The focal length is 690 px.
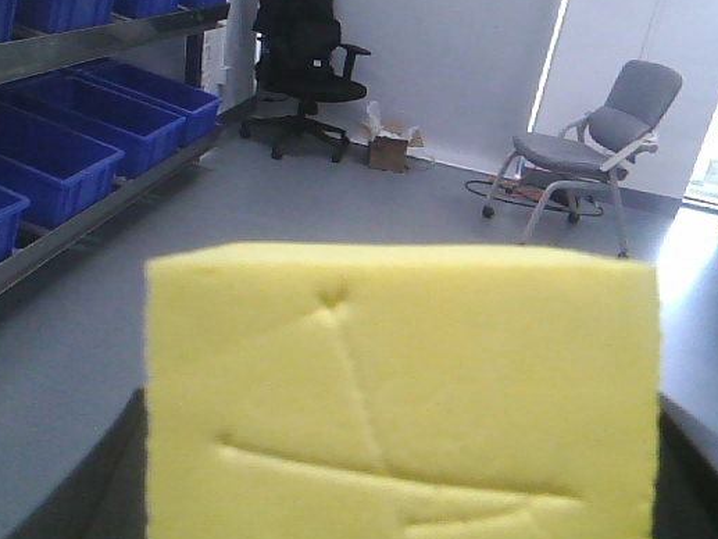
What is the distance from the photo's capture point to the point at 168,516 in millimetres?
77

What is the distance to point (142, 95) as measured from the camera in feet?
9.27

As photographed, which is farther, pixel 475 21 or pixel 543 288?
pixel 475 21

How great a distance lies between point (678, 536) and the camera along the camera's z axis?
3.27 inches

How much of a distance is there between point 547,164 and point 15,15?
6.834 ft

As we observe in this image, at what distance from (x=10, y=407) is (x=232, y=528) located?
1794mm

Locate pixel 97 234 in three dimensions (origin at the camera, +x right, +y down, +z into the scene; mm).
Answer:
(-945, -131, 2556)

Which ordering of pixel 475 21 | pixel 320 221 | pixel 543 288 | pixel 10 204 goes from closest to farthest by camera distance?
1. pixel 543 288
2. pixel 10 204
3. pixel 320 221
4. pixel 475 21

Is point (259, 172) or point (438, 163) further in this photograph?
point (438, 163)

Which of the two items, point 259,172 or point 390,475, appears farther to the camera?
point 259,172

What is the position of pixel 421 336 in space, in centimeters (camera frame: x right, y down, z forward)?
(0.7, 0.7, 7.5)

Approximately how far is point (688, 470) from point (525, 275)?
3.6 centimetres

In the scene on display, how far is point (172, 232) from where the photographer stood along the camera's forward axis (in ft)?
8.77

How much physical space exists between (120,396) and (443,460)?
70.97 inches

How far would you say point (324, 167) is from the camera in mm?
3705

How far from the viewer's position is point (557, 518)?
0.251 ft

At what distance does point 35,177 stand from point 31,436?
0.75 m

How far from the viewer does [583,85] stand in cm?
386.6

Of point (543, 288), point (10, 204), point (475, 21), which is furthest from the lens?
point (475, 21)

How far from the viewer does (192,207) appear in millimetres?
2926

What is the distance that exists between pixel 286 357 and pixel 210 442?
0.01 metres

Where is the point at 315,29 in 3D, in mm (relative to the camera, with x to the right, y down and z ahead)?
(-228, -1278, 3640)

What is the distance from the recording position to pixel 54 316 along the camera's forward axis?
2.03 metres
